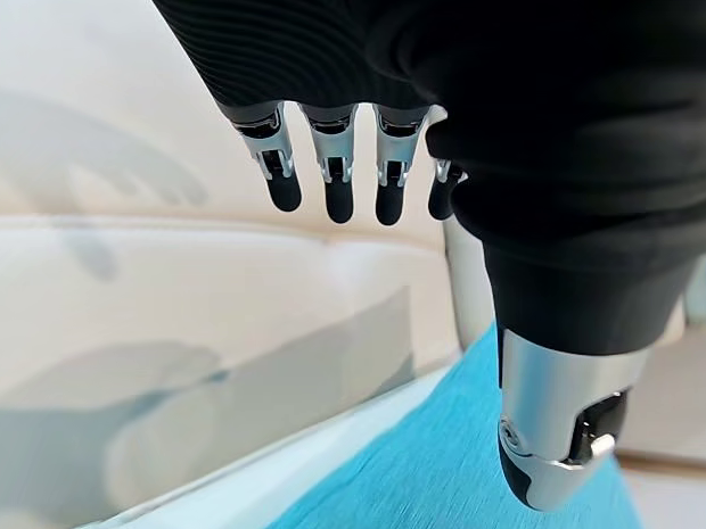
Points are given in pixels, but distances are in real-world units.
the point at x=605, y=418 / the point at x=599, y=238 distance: 40 mm
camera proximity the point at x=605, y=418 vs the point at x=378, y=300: the point at x=605, y=418
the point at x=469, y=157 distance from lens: 57 mm
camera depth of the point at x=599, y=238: 50 mm
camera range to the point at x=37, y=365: 194 mm
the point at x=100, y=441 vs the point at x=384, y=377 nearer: the point at x=100, y=441
